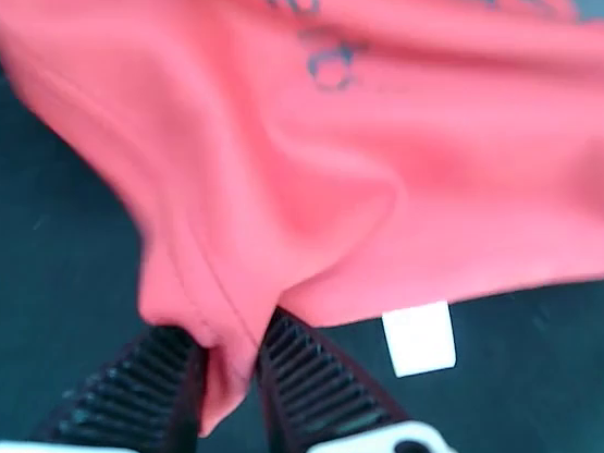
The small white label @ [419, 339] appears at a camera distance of 7.3 in.
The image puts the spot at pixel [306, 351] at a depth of 4.2 in.
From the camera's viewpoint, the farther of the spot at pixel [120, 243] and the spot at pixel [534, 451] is the spot at pixel [534, 451].
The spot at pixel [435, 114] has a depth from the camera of 5.8 in.
